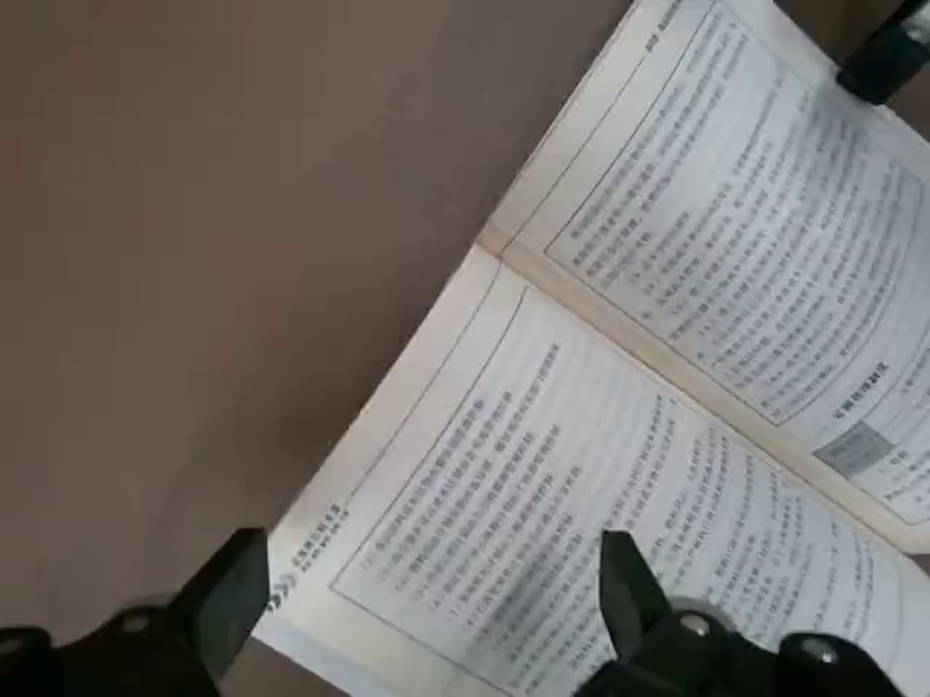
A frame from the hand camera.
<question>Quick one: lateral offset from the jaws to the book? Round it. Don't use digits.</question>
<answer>right by three inches</answer>
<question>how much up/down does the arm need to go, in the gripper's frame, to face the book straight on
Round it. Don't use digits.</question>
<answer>up by two inches</answer>
